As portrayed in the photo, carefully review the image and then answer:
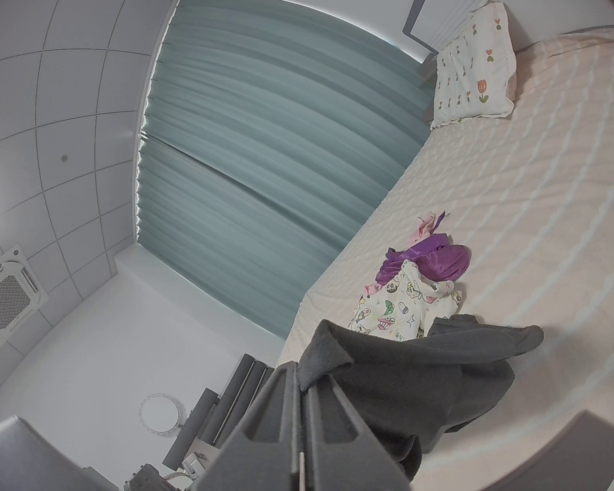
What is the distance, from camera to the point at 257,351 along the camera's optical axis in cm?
246.4

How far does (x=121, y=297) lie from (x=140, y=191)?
1.568 meters

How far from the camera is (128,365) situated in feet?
5.732

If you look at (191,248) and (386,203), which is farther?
(191,248)

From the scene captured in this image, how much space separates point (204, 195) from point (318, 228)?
1.218m

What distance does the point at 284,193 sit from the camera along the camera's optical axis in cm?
176.2

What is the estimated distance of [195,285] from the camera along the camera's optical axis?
2.677 m

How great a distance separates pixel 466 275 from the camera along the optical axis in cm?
36.4

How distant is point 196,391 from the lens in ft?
6.461

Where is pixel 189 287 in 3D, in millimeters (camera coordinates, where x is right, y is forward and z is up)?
(-1672, 2604, -590)

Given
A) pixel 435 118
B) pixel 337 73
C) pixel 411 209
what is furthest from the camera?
pixel 337 73

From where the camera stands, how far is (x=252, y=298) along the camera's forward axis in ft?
8.191

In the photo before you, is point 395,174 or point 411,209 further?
point 395,174

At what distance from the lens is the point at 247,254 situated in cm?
218.1

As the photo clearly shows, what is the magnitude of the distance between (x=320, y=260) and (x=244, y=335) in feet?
5.052

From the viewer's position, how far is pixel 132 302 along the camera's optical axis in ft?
7.494

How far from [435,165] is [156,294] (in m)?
3.184

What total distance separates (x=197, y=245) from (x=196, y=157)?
105.8 centimetres

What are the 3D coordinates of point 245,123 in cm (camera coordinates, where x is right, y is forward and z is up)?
(-50.1, 153.5, 103.0)

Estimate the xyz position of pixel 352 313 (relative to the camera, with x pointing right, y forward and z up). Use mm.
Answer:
(175, 745, -256)

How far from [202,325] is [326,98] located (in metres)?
2.802

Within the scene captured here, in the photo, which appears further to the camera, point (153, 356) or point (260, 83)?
point (153, 356)

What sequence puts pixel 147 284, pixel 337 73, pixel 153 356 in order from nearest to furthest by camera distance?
pixel 337 73
pixel 153 356
pixel 147 284
